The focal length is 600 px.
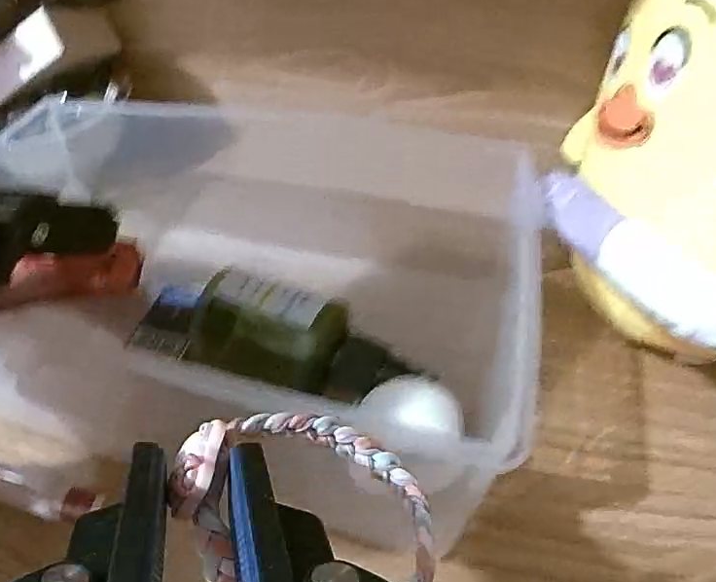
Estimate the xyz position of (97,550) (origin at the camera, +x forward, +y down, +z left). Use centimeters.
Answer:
(8.0, 4.0, 3.8)

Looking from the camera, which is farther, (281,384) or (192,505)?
(281,384)

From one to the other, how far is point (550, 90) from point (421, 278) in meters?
0.146

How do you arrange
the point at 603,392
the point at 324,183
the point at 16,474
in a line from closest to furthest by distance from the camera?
the point at 16,474, the point at 603,392, the point at 324,183

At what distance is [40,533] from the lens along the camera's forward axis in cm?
18.6

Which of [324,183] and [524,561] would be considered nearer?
[524,561]

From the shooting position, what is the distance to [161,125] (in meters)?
0.284

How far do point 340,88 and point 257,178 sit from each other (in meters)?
0.107

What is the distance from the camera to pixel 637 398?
0.252m

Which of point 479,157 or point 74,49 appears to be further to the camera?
point 74,49

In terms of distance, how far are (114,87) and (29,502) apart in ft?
0.853

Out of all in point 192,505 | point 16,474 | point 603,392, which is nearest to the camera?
point 192,505

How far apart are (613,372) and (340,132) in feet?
0.547

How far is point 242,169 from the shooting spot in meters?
0.293

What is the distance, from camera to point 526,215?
222 mm

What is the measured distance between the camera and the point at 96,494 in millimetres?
190

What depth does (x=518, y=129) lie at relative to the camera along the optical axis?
35.8 cm

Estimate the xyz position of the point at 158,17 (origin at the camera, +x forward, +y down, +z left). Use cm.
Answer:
(35.1, -18.3, 12.1)

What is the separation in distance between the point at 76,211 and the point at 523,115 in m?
0.274

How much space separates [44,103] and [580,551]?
334mm

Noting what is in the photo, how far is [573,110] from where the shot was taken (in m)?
0.341

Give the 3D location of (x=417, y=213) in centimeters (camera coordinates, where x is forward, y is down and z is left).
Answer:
(28.9, -3.7, -3.0)

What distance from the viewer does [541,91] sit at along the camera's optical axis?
1.111 ft
